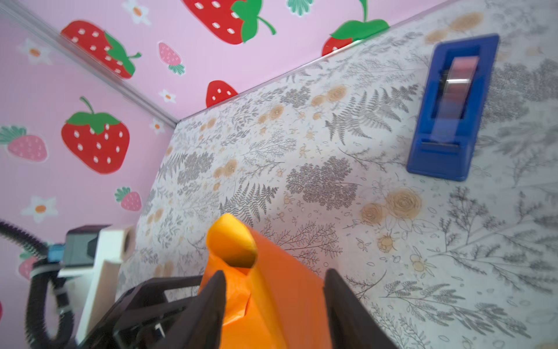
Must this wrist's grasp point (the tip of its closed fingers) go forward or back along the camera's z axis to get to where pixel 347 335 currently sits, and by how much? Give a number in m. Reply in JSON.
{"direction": "back", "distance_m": 0.025}

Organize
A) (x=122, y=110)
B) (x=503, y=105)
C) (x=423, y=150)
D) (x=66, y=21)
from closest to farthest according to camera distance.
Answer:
(x=423, y=150), (x=503, y=105), (x=66, y=21), (x=122, y=110)

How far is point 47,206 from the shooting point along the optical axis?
0.516 m

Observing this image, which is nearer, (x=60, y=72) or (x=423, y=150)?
(x=423, y=150)

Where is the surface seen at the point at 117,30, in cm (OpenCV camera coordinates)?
(-42.8, -35.1, 52.9)

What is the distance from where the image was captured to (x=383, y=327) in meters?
0.222

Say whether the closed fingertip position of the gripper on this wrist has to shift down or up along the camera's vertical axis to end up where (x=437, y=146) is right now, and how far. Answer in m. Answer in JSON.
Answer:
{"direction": "up", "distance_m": 0.074}

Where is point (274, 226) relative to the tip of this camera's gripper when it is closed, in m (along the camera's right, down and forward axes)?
(-0.001, 0.046, 0.258)

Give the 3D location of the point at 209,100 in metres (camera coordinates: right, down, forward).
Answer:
(-0.239, -0.231, 0.703)

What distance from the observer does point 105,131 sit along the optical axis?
0.639 m

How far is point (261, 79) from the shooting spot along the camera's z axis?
593 mm

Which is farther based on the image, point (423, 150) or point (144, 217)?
point (144, 217)

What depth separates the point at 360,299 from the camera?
0.799 ft

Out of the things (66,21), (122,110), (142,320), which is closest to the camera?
(142,320)

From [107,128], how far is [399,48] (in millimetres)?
838

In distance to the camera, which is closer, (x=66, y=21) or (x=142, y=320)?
(x=142, y=320)

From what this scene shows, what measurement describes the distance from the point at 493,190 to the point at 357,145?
6.51 inches

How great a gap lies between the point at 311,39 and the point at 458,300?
511 millimetres

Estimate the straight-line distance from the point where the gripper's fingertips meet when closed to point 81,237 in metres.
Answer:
0.193

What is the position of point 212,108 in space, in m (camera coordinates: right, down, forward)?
(-0.217, -0.198, 0.675)

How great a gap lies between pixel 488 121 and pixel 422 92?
0.298ft

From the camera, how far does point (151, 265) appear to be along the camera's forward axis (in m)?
0.496

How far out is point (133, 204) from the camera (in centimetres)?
68.0

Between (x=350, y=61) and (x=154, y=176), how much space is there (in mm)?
749

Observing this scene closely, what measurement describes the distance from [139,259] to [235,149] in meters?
0.391

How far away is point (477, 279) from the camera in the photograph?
0.199 meters

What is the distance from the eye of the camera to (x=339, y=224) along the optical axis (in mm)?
294
